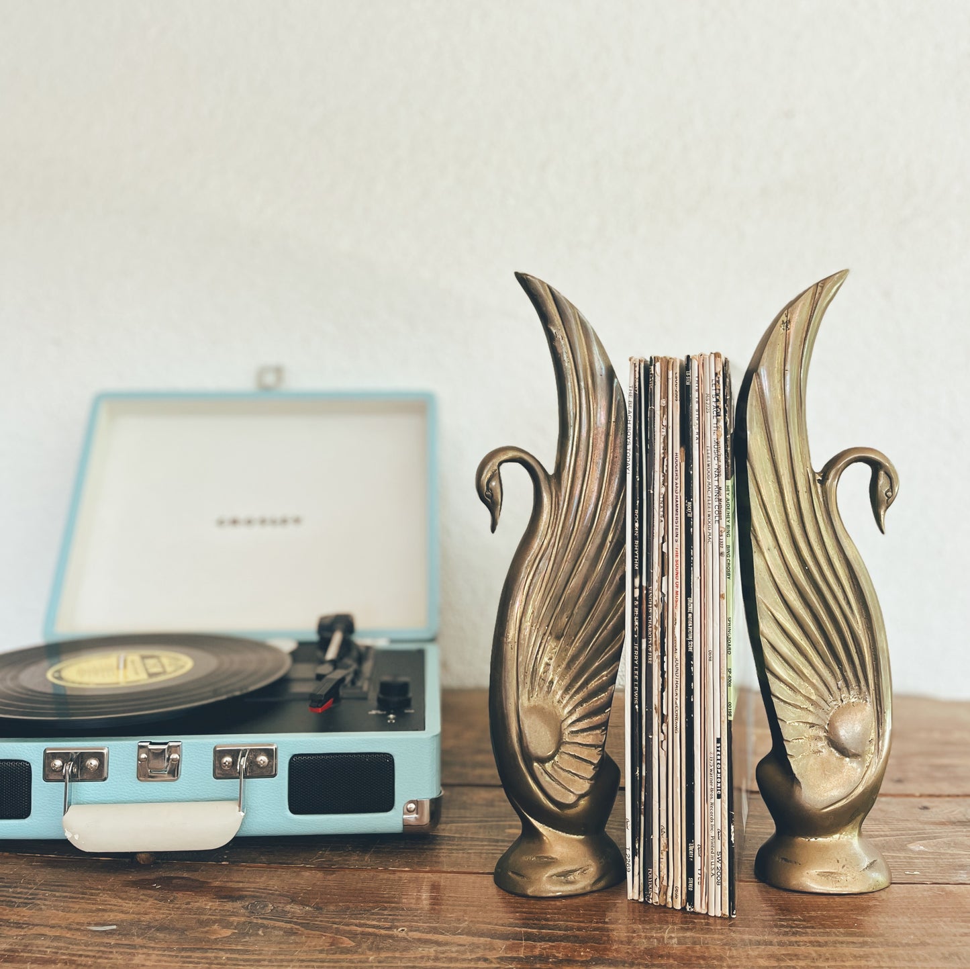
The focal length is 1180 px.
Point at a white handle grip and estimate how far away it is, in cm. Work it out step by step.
Location: (152, 825)
Edges: (64, 827), (241, 824)
Span in pixels = sqrt((241 - 64)^2 + (827 - 824)^2) = 177 px
Actual span ≈ 10.9 cm
Distance from the camera = focal length * actual span / span in pixels = 1180 * 10.9 / 177 = 72.7 cm
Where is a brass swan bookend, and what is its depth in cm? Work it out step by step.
Location: (564, 623)
Edges: (554, 894), (573, 307)
Span in pixels = sqrt((573 - 554)^2 + (894 - 307)^2) = 587 px
Actual span ≈ 34.8 cm
Distance from the camera = focal length * actual span / span in pixels = 1180 * 34.8 / 587 = 70.0 cm
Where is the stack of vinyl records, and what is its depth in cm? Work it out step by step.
Location: (680, 632)
Edges: (680, 361), (680, 908)
Span in pixels = 908 - 361 = 547 px
Actual span ≈ 31.3 cm
Distance from the camera = focal length * actual span / span in pixels = 1180 * 31.3 / 547 = 67.5 cm
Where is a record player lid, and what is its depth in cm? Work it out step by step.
Location: (251, 516)
Edges: (65, 530), (435, 501)
Span in pixels = sqrt((435 - 65)^2 + (530 - 501)^2) = 371 px
Actual span ≈ 34.1 cm
Distance from the camera = focal length * actual span / span in pixels = 1180 * 34.1 / 371 = 108.5 cm
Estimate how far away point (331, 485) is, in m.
1.094
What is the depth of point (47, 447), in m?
1.128
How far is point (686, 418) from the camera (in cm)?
68.1
